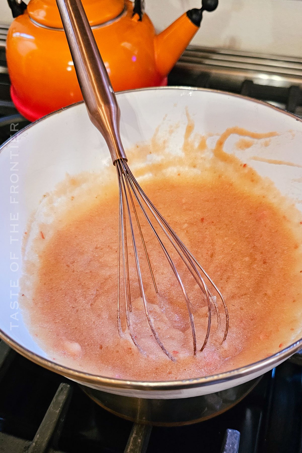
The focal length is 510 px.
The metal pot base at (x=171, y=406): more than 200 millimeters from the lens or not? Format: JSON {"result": true}
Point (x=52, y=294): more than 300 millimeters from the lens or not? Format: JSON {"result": true}
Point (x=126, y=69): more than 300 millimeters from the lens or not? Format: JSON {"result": true}
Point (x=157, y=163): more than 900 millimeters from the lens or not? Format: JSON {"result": false}
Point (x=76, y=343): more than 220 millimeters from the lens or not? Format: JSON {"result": true}
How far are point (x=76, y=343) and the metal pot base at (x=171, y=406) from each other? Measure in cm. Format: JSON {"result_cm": 9.7}
